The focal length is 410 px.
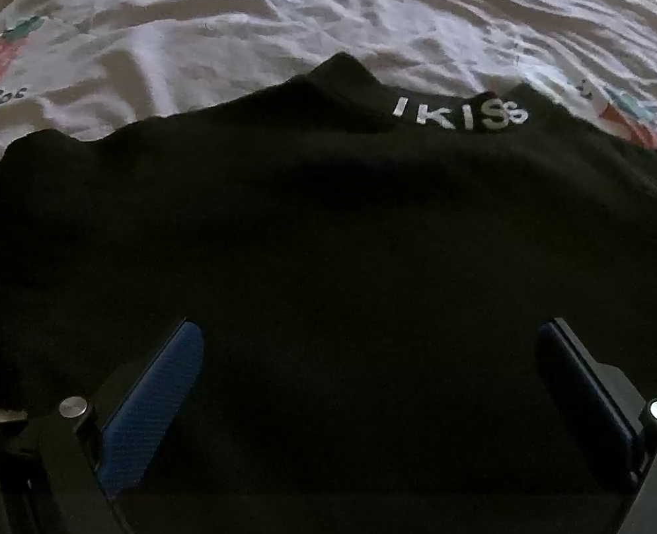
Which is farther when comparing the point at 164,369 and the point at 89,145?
the point at 89,145

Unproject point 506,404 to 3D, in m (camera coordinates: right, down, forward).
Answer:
(0.073, 0.060, 0.153)

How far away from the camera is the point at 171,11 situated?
268mm

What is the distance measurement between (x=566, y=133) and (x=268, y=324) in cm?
21.4

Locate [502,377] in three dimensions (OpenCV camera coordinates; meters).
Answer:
(0.072, 0.049, 0.158)

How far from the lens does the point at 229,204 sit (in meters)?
0.194

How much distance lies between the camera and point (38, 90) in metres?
0.232

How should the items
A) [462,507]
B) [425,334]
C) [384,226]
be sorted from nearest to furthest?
[462,507]
[425,334]
[384,226]

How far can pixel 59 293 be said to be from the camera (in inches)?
6.51

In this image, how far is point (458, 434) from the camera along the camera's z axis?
148 millimetres

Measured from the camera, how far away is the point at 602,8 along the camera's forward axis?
11.69 inches

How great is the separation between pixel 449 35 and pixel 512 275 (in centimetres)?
20.2

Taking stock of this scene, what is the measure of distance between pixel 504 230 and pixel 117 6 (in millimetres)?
362

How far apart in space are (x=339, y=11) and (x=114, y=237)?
0.233 metres

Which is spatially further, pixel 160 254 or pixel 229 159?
pixel 229 159

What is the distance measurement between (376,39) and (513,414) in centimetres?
25.1

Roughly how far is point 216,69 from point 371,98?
0.362 feet

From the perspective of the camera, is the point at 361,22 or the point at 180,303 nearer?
the point at 180,303

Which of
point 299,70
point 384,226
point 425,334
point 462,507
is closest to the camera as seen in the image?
point 462,507

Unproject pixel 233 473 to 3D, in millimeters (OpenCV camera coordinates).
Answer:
(-37, 80, 140)

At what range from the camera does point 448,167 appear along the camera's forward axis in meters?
0.199

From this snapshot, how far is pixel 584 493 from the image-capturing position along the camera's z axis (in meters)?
0.132

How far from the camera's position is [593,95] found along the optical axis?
0.246m
